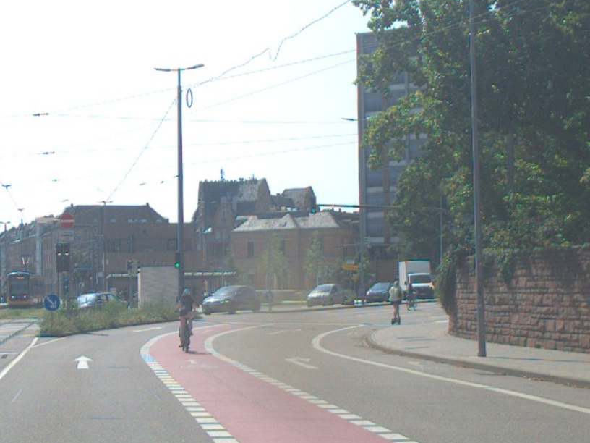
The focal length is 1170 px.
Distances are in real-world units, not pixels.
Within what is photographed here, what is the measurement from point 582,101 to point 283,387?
48.5 feet

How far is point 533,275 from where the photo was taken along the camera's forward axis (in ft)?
100

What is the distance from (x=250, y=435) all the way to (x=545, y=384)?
919 centimetres

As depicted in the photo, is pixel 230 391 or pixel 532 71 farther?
pixel 532 71

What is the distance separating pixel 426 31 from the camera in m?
32.5

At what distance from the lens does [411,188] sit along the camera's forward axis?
5310cm

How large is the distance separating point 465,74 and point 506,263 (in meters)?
5.10

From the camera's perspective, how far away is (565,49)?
105 ft

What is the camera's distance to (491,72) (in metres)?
31.5

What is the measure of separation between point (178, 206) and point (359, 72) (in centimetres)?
1224

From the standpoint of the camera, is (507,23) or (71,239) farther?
(71,239)

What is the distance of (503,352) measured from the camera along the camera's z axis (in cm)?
2836

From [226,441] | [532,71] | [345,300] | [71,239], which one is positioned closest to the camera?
[226,441]

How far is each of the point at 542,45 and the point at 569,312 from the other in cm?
673

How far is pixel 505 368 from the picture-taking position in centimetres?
2400

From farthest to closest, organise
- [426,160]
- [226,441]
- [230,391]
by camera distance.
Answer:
[426,160] → [230,391] → [226,441]

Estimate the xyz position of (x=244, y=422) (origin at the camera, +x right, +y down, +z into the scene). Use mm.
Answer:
(-607, 2306, 14027)

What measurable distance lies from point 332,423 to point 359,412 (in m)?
1.39

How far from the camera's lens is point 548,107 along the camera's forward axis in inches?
1229

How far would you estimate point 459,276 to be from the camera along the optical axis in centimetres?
3748

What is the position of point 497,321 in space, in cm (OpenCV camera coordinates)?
(558, 266, 3340)

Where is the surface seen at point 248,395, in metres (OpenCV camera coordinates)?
(-0.71, 2.53, 17.78)
